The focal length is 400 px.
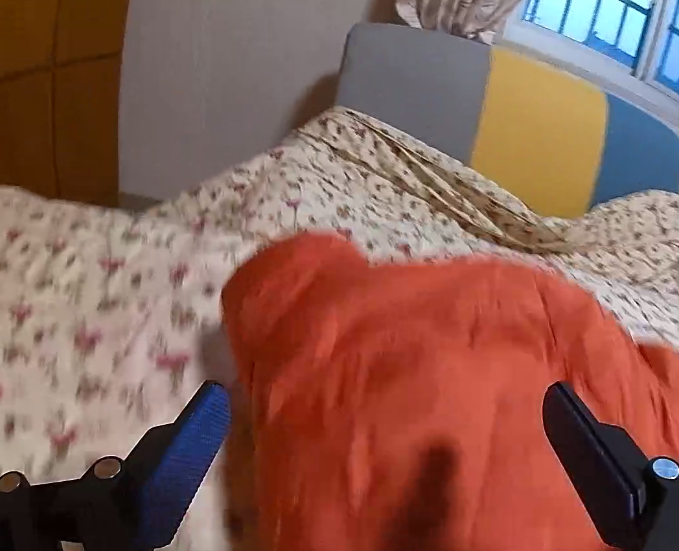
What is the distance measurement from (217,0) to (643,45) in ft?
5.17

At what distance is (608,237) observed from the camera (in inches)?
38.06

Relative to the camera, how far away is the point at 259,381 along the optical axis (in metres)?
0.21

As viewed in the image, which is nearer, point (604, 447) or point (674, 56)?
point (604, 447)

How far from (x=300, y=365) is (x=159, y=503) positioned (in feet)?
0.41

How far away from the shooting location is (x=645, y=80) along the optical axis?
1049 mm

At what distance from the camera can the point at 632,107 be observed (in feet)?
2.99

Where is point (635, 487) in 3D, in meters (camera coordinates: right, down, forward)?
(0.058, 0.043, 0.056)

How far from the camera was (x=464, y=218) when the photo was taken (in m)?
0.97

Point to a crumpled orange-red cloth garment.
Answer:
(427,427)

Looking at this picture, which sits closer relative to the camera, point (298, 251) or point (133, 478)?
point (133, 478)

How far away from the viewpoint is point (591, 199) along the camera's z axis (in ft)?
3.14

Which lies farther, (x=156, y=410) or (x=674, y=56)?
(x=674, y=56)

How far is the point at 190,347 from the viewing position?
1.069ft

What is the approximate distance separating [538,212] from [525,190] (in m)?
0.07

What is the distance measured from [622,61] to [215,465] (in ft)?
5.69

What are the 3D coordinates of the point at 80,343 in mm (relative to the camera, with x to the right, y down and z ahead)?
(-237, 59, 305)

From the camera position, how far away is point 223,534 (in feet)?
0.66
